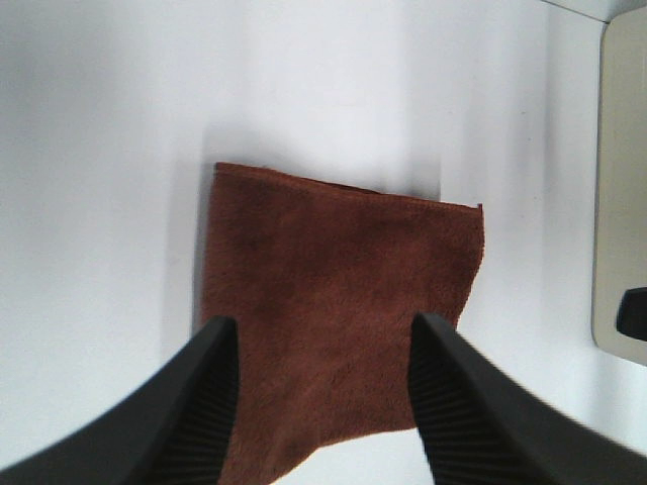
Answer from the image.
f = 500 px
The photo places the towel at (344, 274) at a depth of 0.275 m.
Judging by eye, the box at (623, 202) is 0.429 m from the camera.
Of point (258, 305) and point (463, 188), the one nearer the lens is point (258, 305).
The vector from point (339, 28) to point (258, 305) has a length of 0.155 m.
